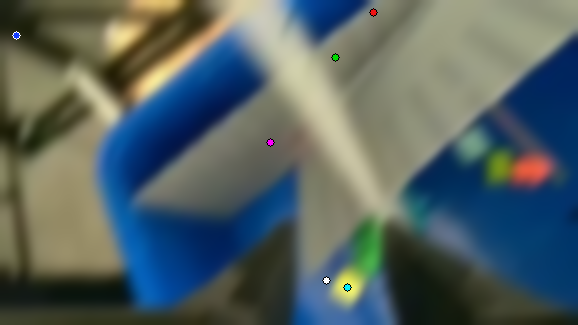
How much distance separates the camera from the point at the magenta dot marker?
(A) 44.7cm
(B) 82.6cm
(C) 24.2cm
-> A
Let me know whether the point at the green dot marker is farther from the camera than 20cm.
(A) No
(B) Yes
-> B
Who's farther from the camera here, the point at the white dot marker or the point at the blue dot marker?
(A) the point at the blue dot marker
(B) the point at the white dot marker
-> A
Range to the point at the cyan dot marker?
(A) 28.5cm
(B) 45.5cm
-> B
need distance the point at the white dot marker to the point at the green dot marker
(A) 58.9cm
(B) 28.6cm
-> B
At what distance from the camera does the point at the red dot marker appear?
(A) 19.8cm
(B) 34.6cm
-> B
